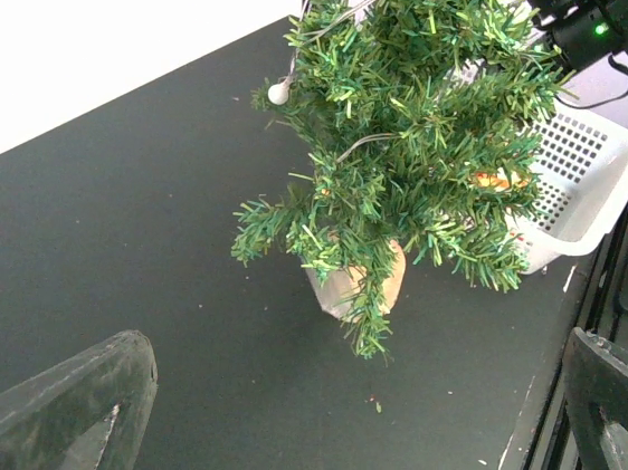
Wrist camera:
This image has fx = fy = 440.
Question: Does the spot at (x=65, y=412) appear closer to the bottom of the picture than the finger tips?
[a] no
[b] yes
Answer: b

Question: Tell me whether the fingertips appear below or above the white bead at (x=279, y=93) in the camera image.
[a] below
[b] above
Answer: a

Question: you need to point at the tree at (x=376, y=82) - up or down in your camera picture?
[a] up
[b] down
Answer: a

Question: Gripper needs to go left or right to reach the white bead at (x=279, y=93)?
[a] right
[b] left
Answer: b

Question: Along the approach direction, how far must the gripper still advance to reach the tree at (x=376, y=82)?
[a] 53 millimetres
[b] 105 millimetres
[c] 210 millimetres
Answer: c

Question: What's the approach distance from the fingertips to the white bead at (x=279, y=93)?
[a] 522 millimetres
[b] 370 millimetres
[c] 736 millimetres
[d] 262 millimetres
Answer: d

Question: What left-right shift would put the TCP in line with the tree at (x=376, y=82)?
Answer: Right 7 millimetres.

